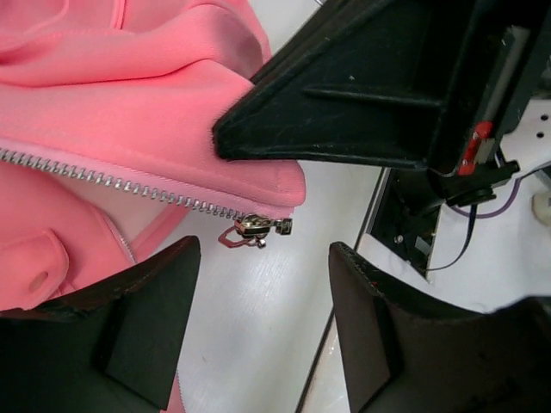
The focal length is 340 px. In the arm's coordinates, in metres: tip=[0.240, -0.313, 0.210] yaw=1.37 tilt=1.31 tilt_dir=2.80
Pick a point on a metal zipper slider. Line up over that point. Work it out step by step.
Metal zipper slider: pixel (256, 227)
Spot straight below the gripper: (261, 247)
Offset right in the picture ≈ -0.010 m
Offset up in the picture ≈ 0.001 m
Picture right, in the arm's axes = (cos(yaw), sin(yaw)) = (cos(1.37), sin(1.37)) = (0.199, 0.980)
Picture up, in the arm's axes = (-sin(yaw), cos(yaw)) = (-0.980, 0.199)
Move = offset right × picture right + offset up × picture up = -0.010 × (0.199, 0.980) + 0.001 × (-0.980, 0.199) = (-0.003, -0.010) m
Target = tip + move = (0.240, -0.313) + (-0.003, -0.010) = (0.237, -0.323) m
Length of the move = √((-0.003)² + (-0.010)²) = 0.010 m
Already lined up (within 0.02 m)? 0.010 < 0.02, so yes
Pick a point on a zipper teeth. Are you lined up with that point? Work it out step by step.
Zipper teeth: pixel (103, 179)
Spot straight below the gripper: (261, 247)
Offset right in the picture ≈ -0.066 m
Offset up in the picture ≈ 0.007 m
Picture right, in the arm's axes = (cos(yaw), sin(yaw)) = (cos(1.37), sin(1.37)) = (0.199, 0.980)
Picture up, in the arm's axes = (-sin(yaw), cos(yaw)) = (-0.980, 0.199)
Move = offset right × picture right + offset up × picture up = -0.066 × (0.199, 0.980) + 0.007 × (-0.980, 0.199) = (-0.020, -0.063) m
Target = tip + move = (0.240, -0.313) + (-0.020, -0.063) = (0.220, -0.376) m
Length of the move = √((-0.020)² + (-0.063)²) = 0.066 m
Lined up (within 0.02 m)? 0.066 ≥ 0.02, so no
